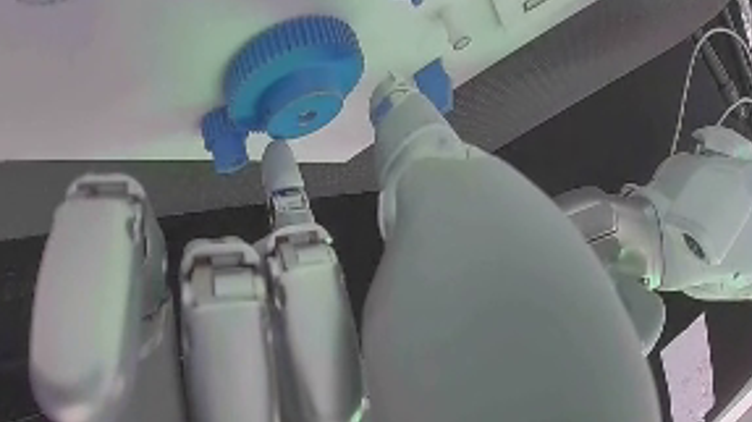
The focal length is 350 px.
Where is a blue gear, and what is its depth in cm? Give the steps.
Position in the image: (294, 77)
Edges: (279, 26), (306, 132)
Span in pixels = √((306 - 279)² + (132 - 26)²) = 109 px
Actual span ≈ 4.2 cm
Distance from the camera = focal length · actual span / span in pixels = 350 · 4.2 / 109 = 13.5 cm
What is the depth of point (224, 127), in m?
0.145
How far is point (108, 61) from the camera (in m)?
0.090
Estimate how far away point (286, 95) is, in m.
0.127
